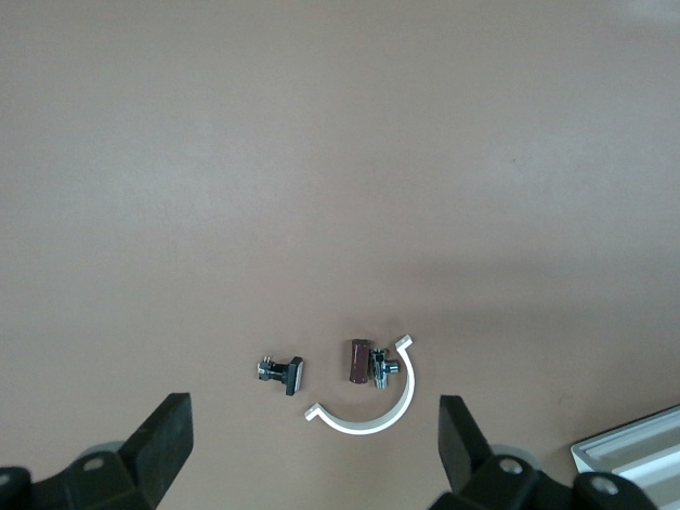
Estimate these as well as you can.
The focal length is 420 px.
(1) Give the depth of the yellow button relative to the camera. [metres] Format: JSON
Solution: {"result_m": null}
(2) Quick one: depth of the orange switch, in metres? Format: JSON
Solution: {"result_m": null}
